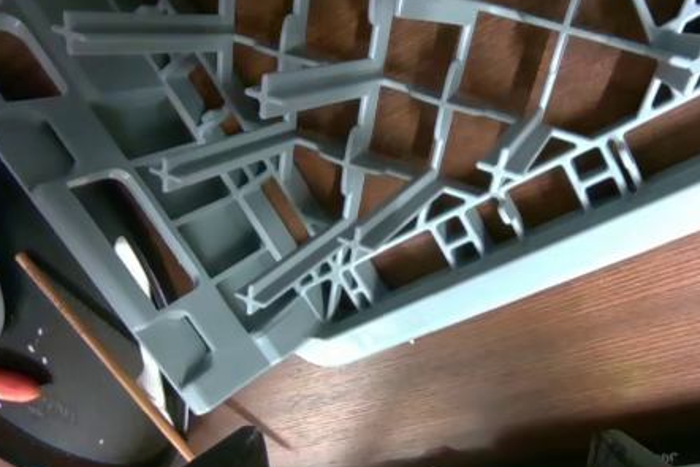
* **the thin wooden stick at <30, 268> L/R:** left
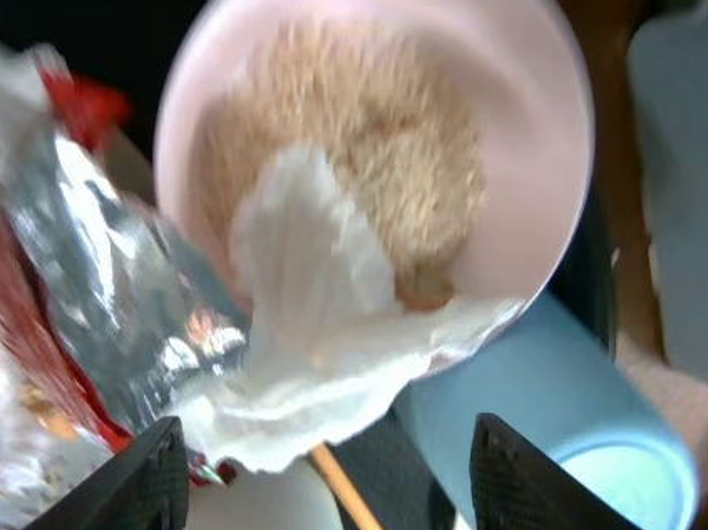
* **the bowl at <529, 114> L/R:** right
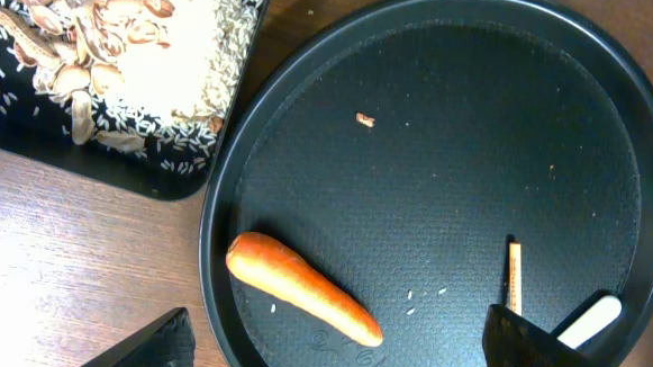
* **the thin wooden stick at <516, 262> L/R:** right
